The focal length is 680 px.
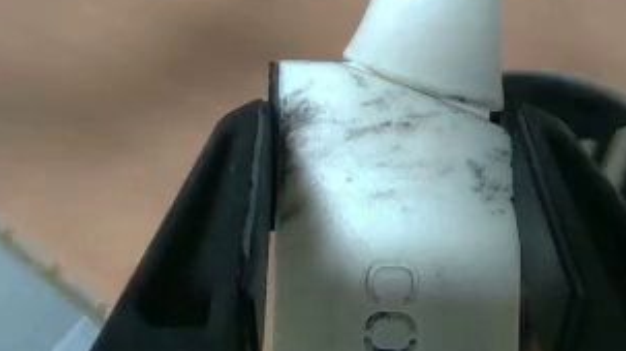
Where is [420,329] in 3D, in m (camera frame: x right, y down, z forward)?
(0.019, 0.028, 0.122)

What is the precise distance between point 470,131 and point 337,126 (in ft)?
0.09

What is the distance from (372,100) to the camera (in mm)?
132

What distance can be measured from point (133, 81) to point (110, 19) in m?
0.12

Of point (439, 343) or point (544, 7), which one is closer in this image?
point (439, 343)

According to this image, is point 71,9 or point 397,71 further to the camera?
point 71,9

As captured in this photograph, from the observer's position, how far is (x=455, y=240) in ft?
0.41

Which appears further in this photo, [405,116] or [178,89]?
[178,89]

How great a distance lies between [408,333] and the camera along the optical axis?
4.83 inches

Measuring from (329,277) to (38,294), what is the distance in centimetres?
129.6

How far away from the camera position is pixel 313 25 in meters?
0.67

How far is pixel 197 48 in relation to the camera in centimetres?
69.2

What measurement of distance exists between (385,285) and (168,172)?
49.4cm

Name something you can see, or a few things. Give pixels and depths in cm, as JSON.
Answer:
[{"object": "white utensil", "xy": [405, 184], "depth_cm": 12.7}]

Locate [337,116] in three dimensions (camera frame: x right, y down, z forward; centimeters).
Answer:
(0.5, -1.2, 13.2)

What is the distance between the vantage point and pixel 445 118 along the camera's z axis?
0.13 m

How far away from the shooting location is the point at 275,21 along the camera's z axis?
0.69 m

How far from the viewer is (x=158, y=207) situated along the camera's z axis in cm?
57.6
